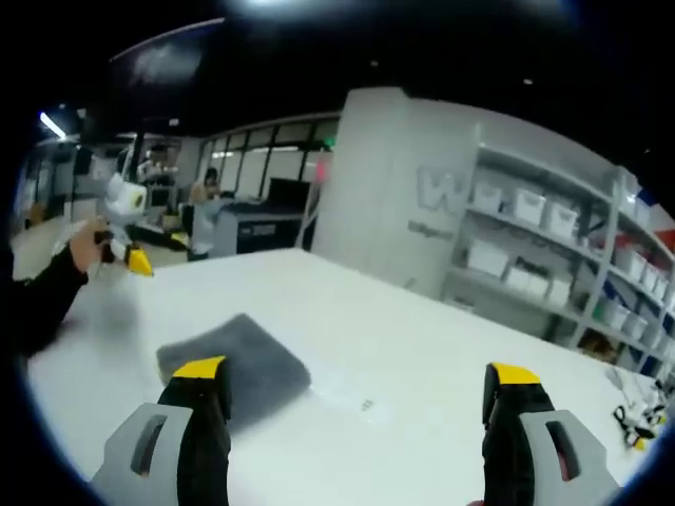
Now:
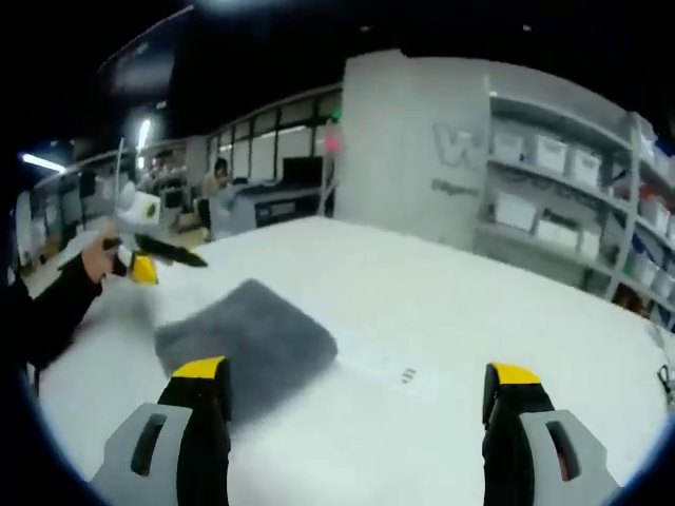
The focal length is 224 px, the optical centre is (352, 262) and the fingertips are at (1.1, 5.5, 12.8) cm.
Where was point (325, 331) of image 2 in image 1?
[301, 364]
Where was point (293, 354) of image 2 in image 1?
[274, 380]
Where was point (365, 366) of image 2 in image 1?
[334, 396]
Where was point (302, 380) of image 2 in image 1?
[280, 403]
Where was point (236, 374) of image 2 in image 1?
[234, 379]
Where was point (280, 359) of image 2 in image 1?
[263, 383]
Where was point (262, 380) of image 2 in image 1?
[250, 399]
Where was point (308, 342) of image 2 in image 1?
[287, 371]
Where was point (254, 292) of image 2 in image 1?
[244, 324]
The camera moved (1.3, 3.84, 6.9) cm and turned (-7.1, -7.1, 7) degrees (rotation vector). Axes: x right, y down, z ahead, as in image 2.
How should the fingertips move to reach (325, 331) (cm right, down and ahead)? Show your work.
Same point in image 1: (301, 364)
Lens distortion: too large to triangulate
Depth ≈ 26.0 cm
Right of the camera ≈ -3.3 cm
Down from the camera ≈ 8.3 cm
Offset = (right, down, depth) − fingertips = (-3.3, 8.3, 26.0) − (1.1, 5.5, 12.8) = (-4.4, 2.8, 13.2) cm
If I closed now, would that point be between the fingertips? no
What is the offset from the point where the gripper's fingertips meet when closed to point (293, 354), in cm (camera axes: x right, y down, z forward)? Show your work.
Same point in image 1: (274, 380)
Lens distortion: too large to triangulate
Depth ≈ 22.4 cm
Right of the camera ≈ -6.4 cm
Down from the camera ≈ 10.0 cm
Offset = (right, down, depth) − fingertips = (-6.4, 10.0, 22.4) − (1.1, 5.5, 12.8) = (-7.5, 4.5, 9.6) cm
If I closed now, would that point be between the fingertips? no
